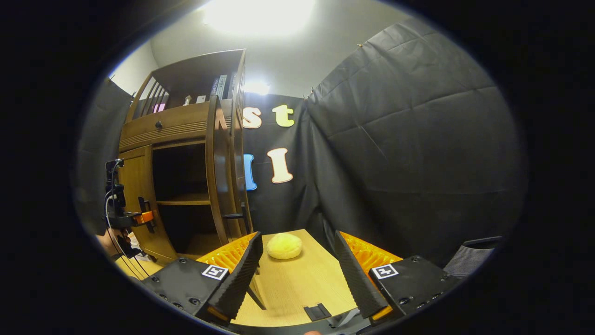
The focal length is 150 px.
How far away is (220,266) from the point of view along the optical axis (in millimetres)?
72

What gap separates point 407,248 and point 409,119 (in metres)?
0.66

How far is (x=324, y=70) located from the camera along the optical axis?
151.7 cm

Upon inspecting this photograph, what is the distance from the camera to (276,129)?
1371 mm

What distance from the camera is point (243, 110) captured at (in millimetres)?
1233

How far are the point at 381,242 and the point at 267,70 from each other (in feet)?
7.69

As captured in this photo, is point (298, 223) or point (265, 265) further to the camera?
point (298, 223)

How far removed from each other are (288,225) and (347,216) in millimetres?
607

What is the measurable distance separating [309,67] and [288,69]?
27.4 centimetres

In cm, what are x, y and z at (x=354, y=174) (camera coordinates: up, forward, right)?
(-2.6, 85.9, 33.7)

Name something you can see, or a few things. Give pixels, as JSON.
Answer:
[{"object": "light wooden table", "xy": [298, 288]}]

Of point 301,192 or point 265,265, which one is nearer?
point 265,265

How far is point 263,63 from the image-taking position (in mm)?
1483

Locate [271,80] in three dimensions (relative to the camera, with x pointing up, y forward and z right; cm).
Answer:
(134.9, 160.0, -36.2)

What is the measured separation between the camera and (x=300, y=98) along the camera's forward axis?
62.05 inches

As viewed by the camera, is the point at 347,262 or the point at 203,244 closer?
the point at 347,262

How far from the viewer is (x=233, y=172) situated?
1.440ft

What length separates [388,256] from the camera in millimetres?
78
